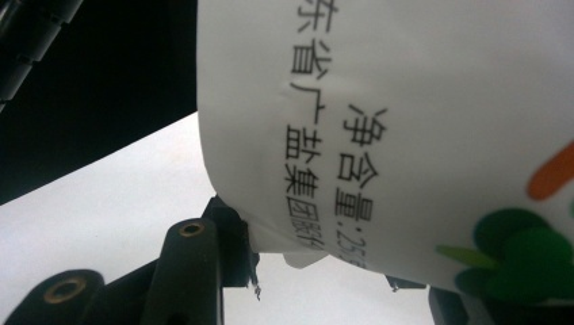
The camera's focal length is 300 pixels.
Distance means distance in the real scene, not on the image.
As the crow flies, the spot at pixel <163, 218> to the spot at pixel <183, 140> is 16.1 cm.
As the crow flies, the spot at pixel <385, 298> to the spot at pixel <123, 203> is 25.4 cm.
As the crow flies, the spot at pixel <448, 50> to the spot at pixel <314, 285> is 19.4 cm.
The spot at pixel <385, 298> has a depth from the camera of 19.8 cm.
The image puts the spot at pixel <448, 50> at a depth of 4.7 cm.
Of the spot at pixel <123, 203> and the spot at pixel <314, 285>, the camera is farther from the spot at pixel <123, 203>.
The depth at the spot at pixel <183, 140> is 40.8 cm.
